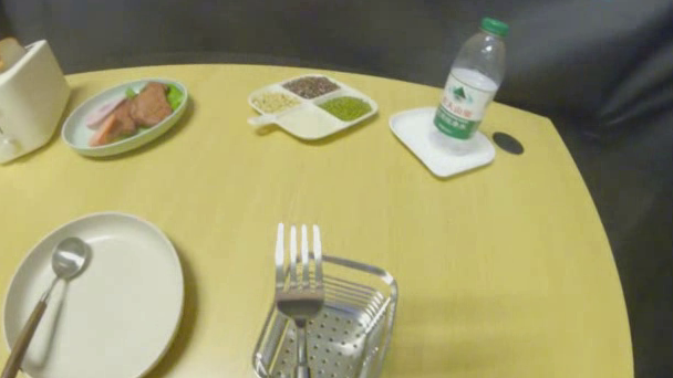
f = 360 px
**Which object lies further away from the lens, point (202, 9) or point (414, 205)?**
Point (202, 9)

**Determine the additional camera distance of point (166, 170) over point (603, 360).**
5.8in

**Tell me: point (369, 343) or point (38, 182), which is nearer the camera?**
Point (369, 343)

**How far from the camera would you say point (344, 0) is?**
24.0in

